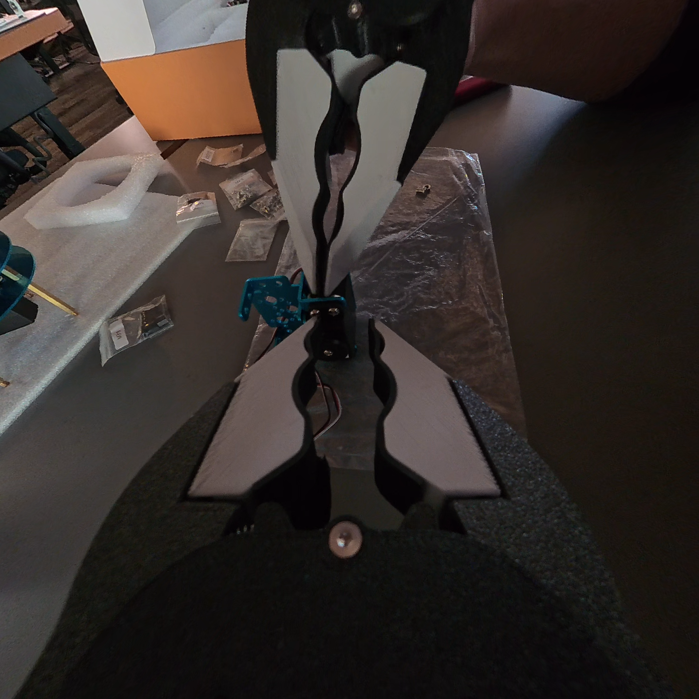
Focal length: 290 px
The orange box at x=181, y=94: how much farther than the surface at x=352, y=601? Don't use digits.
Thirty-one centimetres.
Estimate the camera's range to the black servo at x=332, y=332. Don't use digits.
Sixteen centimetres.
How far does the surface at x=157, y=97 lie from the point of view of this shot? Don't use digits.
Thirty-six centimetres.
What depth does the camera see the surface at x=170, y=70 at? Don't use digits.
Thirty-four centimetres.
